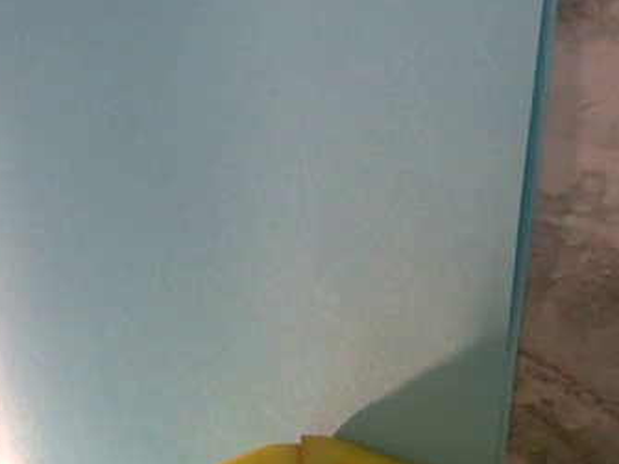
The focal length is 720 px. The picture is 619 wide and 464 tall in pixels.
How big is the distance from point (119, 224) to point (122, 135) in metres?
0.014

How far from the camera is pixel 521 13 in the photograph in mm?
65

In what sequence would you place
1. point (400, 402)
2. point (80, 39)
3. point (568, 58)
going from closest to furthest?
point (568, 58)
point (400, 402)
point (80, 39)

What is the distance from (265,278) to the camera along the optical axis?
0.309 feet

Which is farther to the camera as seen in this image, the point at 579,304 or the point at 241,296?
the point at 241,296

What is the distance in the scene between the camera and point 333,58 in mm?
79

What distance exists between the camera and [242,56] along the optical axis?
0.088 m

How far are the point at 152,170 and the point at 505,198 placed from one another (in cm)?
5.4

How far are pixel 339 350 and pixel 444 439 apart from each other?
1.6 cm

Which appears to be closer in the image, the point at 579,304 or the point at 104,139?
the point at 579,304

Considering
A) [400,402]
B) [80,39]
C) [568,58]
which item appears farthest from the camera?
[80,39]

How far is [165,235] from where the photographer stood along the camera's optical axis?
105 millimetres

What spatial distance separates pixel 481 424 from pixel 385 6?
0.045 meters

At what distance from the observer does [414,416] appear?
0.274ft

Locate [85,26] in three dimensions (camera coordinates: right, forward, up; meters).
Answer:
(-0.034, 0.107, 0.031)

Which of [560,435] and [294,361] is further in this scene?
[294,361]

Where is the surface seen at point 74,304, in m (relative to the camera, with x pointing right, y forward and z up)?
(-0.041, 0.126, -0.013)

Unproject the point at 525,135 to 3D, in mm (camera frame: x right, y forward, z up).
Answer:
(20, 68, 9)

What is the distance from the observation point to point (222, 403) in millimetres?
106

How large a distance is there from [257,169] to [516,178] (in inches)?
1.34

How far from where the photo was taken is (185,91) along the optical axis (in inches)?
3.78

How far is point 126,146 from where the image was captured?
4.22 inches
